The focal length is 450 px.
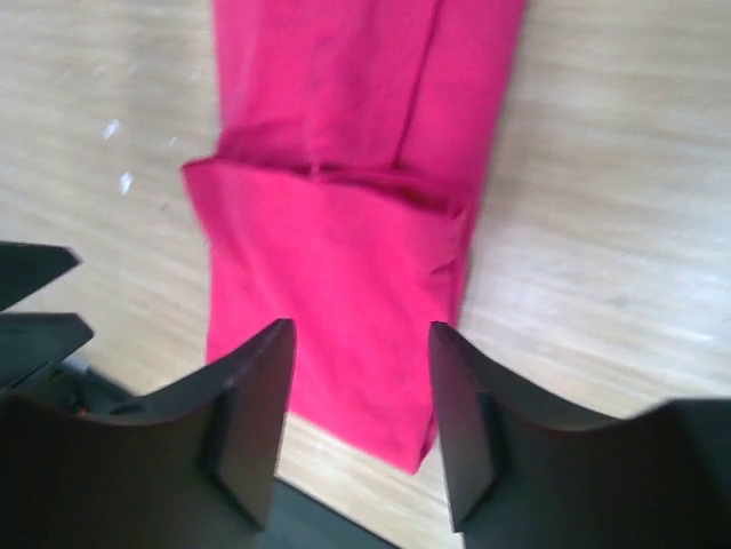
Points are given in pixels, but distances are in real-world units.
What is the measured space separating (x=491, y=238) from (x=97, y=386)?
1.492 ft

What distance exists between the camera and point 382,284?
0.836 feet

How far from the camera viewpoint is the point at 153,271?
0.39 metres

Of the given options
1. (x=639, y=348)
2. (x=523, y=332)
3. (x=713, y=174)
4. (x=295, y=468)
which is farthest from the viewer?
(x=295, y=468)

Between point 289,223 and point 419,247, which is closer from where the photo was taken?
point 419,247

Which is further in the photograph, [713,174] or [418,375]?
[418,375]

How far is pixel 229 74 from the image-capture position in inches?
10.88

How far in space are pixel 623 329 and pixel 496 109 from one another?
0.417 ft

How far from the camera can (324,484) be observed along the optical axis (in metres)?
0.37

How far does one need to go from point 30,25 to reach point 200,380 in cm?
42.5

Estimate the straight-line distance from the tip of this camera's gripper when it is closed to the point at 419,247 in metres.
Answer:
0.08

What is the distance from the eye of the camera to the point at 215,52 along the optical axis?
0.28 meters

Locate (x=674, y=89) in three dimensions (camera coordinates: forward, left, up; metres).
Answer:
(0.187, -0.130, 0.078)

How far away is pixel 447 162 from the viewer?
0.22m

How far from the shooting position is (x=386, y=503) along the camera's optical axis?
1.116ft

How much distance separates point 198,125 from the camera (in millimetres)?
312

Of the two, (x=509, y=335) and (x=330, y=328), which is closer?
(x=509, y=335)

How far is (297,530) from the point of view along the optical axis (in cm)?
39.7

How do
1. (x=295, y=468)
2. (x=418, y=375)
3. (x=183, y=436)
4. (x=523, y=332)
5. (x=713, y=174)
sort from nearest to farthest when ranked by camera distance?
1. (x=183, y=436)
2. (x=713, y=174)
3. (x=523, y=332)
4. (x=418, y=375)
5. (x=295, y=468)

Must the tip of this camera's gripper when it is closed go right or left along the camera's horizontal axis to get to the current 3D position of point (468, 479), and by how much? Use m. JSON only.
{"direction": "right", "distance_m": 0.023}

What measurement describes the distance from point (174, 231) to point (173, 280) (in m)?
0.04

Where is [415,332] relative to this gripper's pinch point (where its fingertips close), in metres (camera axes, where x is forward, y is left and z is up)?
(0.112, -0.031, -0.016)

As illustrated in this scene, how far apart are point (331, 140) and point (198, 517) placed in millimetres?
190

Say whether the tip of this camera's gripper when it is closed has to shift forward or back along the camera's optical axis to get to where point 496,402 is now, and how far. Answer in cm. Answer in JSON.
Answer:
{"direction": "back", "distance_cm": 7.0}

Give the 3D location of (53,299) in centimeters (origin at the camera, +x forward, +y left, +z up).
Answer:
(47.8, 33.9, -2.7)

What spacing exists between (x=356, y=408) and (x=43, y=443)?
0.877ft

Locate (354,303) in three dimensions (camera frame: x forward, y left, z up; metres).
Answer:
(0.268, 0.008, -0.018)
